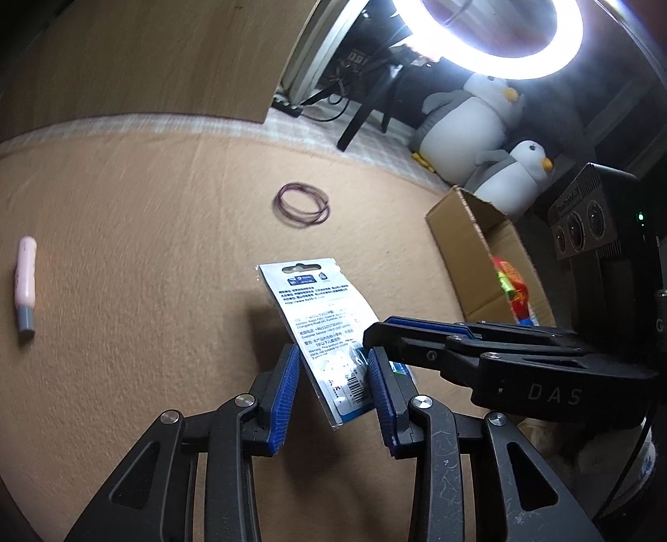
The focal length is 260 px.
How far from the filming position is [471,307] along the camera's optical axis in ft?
0.847

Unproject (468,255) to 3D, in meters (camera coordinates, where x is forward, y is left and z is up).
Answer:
(0.263, -0.152, 0.031)

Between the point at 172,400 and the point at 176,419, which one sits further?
the point at 172,400

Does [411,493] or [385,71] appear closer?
[411,493]

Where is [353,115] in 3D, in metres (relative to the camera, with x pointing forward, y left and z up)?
(0.411, -0.036, 0.319)

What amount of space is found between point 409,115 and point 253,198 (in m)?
0.440

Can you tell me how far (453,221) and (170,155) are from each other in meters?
0.321

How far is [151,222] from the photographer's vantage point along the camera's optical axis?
155 millimetres

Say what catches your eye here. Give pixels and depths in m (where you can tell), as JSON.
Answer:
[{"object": "pink tube", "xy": [25, 283]}, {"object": "open cardboard box", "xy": [471, 250], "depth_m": 0.258}, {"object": "ring light", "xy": [492, 42]}, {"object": "purple band", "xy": [302, 204]}]

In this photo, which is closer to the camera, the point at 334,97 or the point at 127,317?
the point at 127,317

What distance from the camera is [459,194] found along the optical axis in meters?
0.272

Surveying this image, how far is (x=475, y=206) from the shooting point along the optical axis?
1.062 ft

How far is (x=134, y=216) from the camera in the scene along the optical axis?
149mm

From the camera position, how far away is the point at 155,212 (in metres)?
0.160

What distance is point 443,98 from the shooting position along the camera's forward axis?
1.184ft

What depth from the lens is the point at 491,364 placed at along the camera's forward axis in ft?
0.236

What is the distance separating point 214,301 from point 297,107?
32.8cm

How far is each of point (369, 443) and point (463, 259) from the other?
0.220 meters
